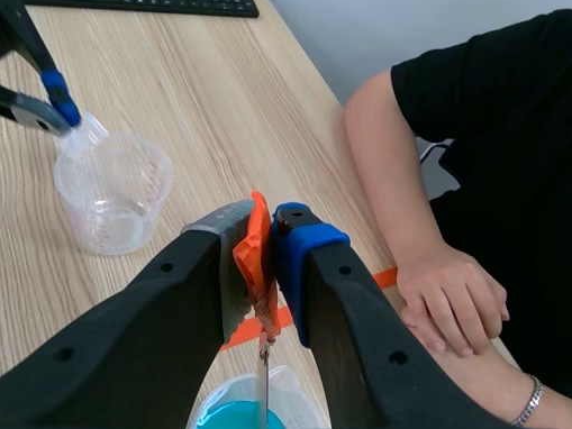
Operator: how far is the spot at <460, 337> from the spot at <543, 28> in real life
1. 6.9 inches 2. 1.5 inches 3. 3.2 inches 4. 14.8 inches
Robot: 4
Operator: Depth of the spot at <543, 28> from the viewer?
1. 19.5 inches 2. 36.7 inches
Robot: 1
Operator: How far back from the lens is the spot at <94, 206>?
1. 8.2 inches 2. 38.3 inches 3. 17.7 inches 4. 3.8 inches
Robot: 3
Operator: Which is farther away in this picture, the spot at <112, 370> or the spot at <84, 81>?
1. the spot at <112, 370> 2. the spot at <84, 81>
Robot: 2
